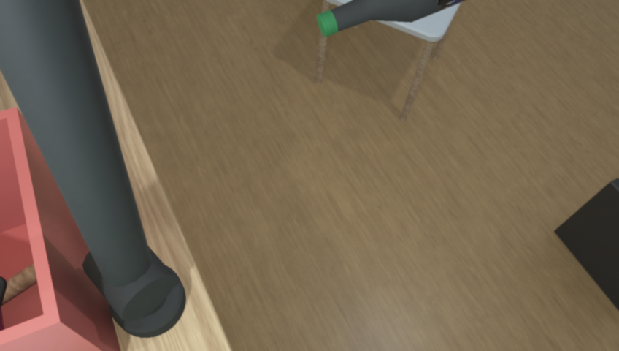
Give me the range from the camera to the surface at x=64, y=196.
A) 21.8 cm
B) 6.4 cm
C) 11.8 cm
D) 40.2 cm
D)
Give me the range from the camera to the surface at x=101, y=303.
A) 92.2 cm
B) 62.7 cm
B)
Give me the range from the camera to the surface at x=80, y=273.
A) 57.9 cm
B) 92.8 cm
A)
Give me the range from the camera to the surface at x=556, y=194.
A) 185.9 cm
B) 448.3 cm
C) 288.7 cm
A)
Give me the range from the camera to the surface at x=73, y=232.
A) 32.3 cm
B) 61.7 cm
B)
Give me the range from the camera to the surface at x=123, y=293.
A) 223.8 cm
B) 138.9 cm
C) 53.5 cm
D) 86.2 cm
C)
If I'm looking through this camera, how far away is the surface at x=148, y=270?
A) 239.9 cm
B) 501.4 cm
C) 114.8 cm
D) 54.9 cm
D)
